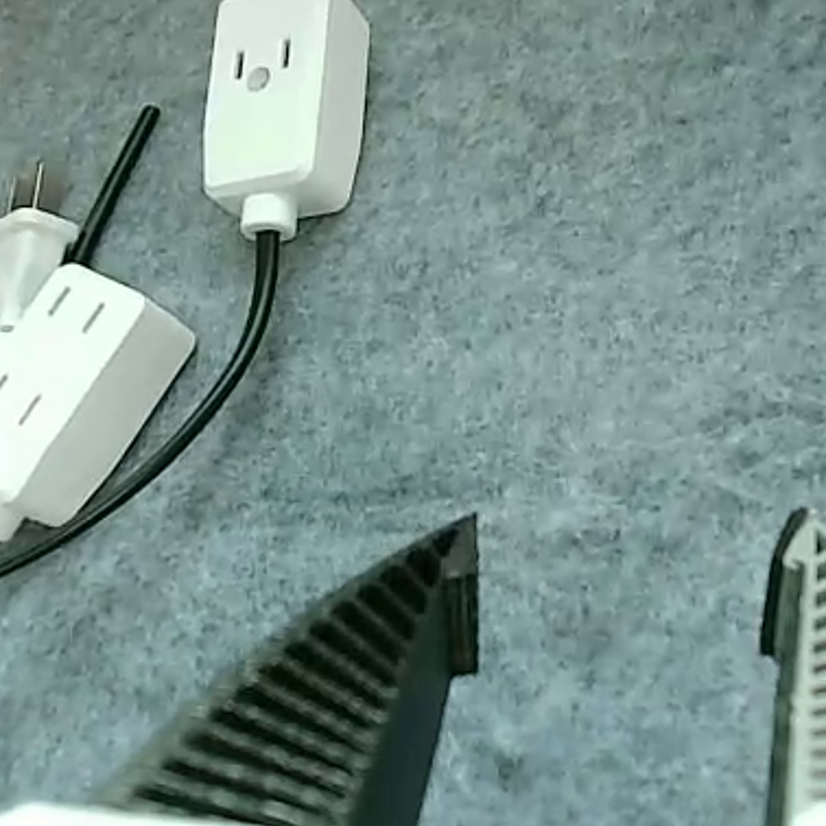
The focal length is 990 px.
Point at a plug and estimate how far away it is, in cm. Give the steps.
Position in the image: (285, 110)
Endpoints: (208, 99), (362, 111)
Span in pixels = √((362 − 208)² + (111 − 99)²) = 154 px
True span ≈ 3.2 cm
Distance from the camera = focal length × true span ÷ span in pixels = 990 × 3.2 ÷ 154 = 20.6 cm
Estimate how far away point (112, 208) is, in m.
0.23
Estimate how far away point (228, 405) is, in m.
0.20
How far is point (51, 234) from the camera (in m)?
0.22
